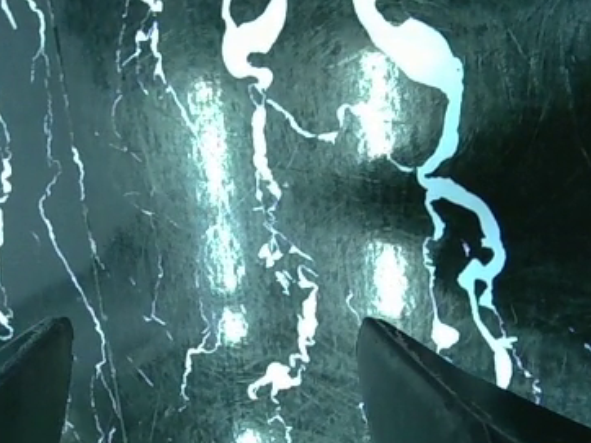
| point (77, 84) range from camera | 207 mm |
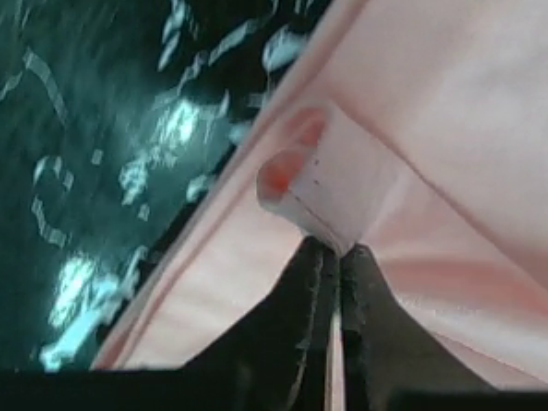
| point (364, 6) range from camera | 141 mm |
